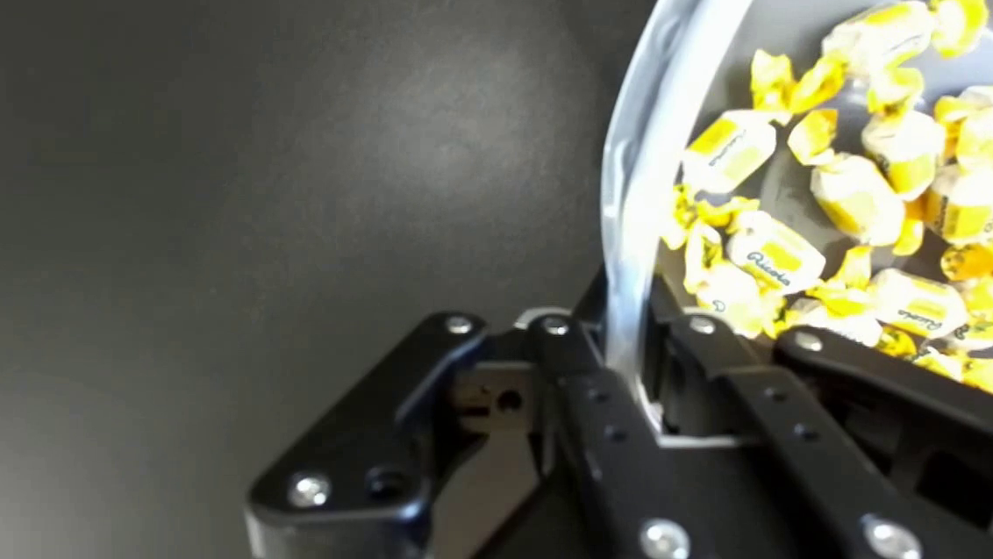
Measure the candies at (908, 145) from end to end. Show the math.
Actual span ≈ 2.2 cm
Opposite edges: (889, 117), (933, 180)
Span in the image = √((933 − 889)² + (180 − 117)²) = 77 px
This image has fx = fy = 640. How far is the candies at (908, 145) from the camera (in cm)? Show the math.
Distance = focal length × actual span / span in the image = 640 × 2.2 / 77 = 18.3 cm
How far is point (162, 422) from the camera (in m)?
0.324
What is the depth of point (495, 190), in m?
0.242
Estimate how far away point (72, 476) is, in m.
0.353
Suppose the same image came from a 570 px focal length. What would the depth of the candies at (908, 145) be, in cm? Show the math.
Distance = focal length × actual span / span in the image = 570 × 2.2 / 77 = 16.3 cm
